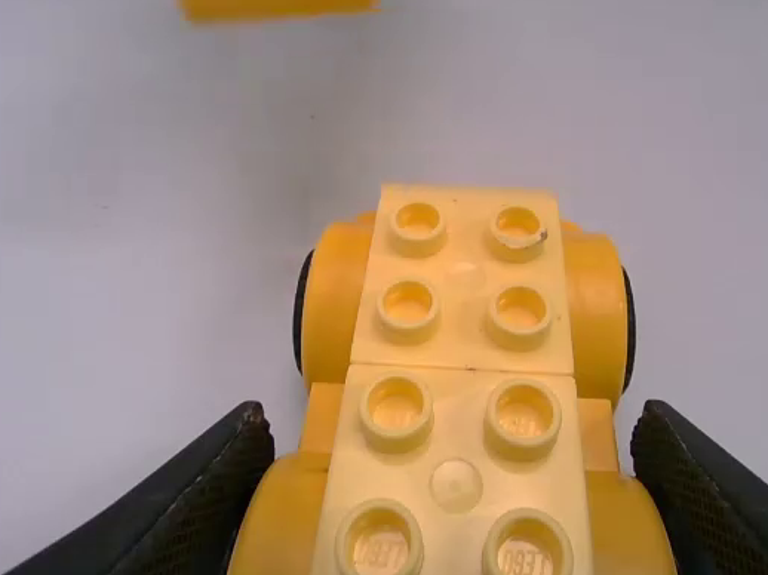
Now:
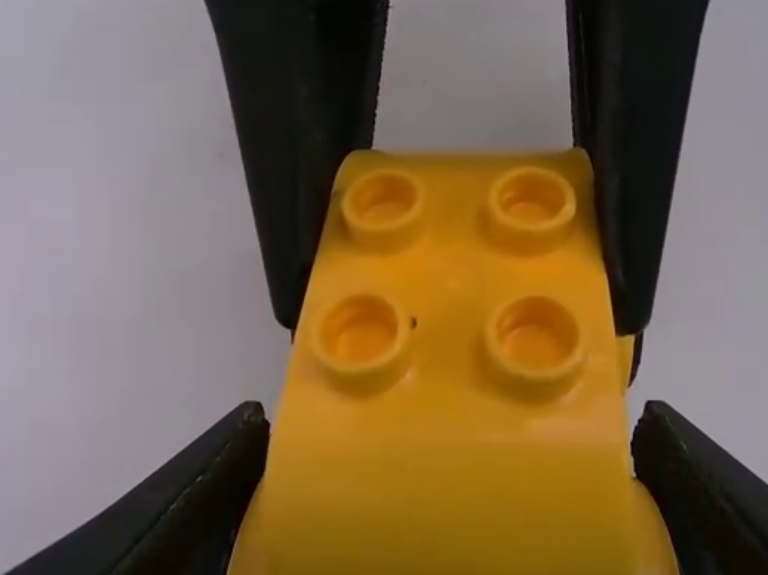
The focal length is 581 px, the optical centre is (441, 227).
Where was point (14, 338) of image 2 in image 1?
out of view
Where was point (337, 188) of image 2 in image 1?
moved
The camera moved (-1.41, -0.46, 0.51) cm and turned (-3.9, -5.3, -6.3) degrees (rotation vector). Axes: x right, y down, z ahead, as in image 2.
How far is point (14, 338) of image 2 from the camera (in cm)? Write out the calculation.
In image 1: out of view, so can't triangulate
Depth by eye ≈ 12.1 cm
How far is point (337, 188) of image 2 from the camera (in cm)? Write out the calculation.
In image 1: it moved, so can't triangulate
Depth by eye ≈ 8.1 cm
